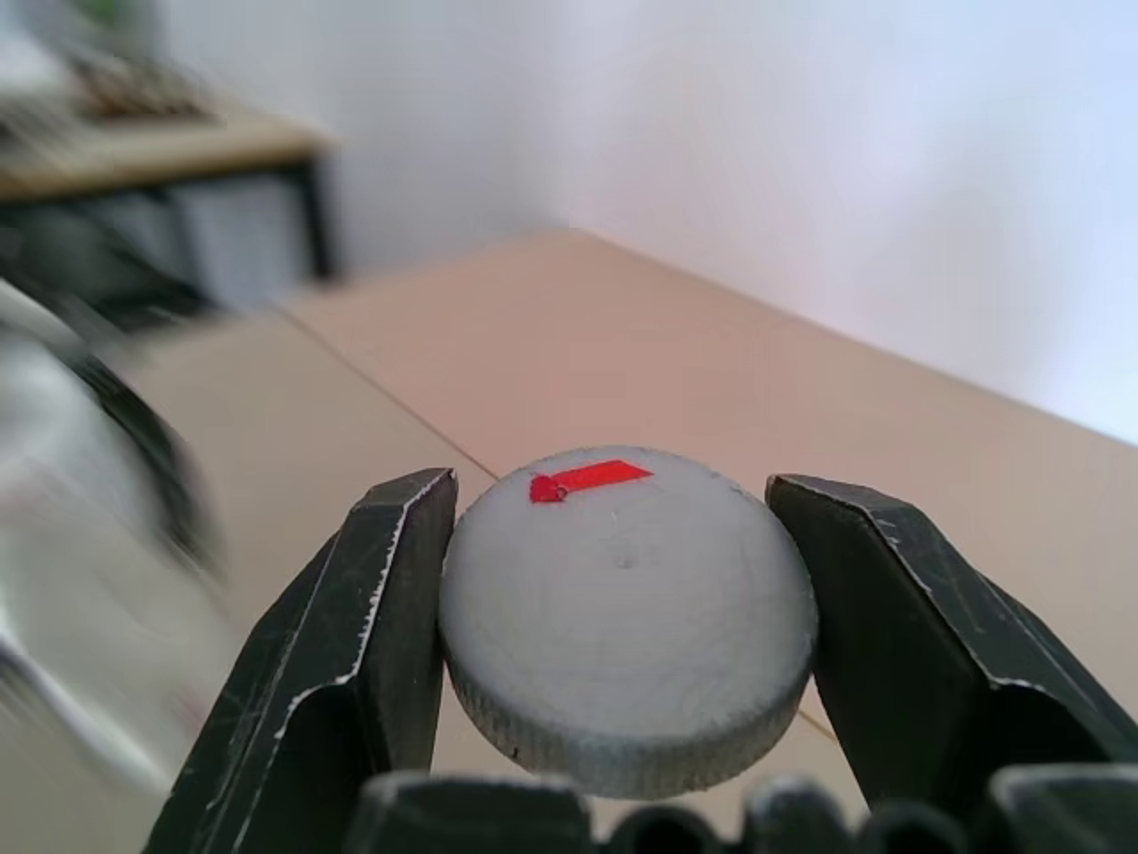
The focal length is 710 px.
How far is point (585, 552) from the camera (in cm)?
8.7
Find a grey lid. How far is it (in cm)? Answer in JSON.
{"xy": [630, 623], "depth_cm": 7.8}
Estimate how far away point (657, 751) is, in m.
0.07
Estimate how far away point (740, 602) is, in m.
0.08
